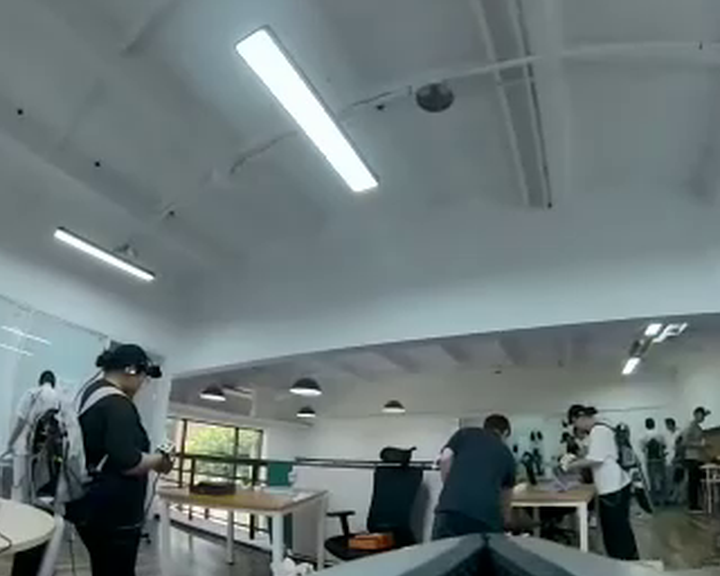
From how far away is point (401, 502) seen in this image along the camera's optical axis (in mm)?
2293

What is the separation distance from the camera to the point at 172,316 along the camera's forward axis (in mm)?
5302

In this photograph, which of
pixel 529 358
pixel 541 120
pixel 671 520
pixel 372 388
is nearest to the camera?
pixel 541 120

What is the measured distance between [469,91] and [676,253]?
2.174 meters

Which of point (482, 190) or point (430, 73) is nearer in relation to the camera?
point (430, 73)

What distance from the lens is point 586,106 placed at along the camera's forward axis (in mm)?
2141

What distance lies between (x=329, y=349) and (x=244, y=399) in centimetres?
336.3

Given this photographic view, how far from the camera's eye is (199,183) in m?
3.849

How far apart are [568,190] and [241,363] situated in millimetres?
4151

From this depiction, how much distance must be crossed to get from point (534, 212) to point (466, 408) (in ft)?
13.186

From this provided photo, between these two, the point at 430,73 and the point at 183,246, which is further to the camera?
the point at 183,246

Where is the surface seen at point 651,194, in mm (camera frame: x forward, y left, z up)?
(2432, -2574, 1051)

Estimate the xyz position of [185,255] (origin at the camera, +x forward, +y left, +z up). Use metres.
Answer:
(5.207, 2.557, 0.532)

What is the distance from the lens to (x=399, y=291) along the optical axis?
11.363 ft

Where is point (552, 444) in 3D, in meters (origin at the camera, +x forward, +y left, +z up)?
(4.653, -3.148, -2.613)

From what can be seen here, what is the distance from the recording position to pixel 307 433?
616.7cm

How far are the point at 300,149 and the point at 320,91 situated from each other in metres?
0.665

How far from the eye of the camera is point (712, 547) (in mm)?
1431

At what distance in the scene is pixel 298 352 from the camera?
387.9cm

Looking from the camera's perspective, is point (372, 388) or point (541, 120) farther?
point (372, 388)

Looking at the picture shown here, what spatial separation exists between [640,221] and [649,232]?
14.5 cm

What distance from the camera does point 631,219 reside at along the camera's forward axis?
245.2 centimetres

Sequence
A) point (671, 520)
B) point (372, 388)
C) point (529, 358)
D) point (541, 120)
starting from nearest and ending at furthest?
point (541, 120), point (671, 520), point (529, 358), point (372, 388)
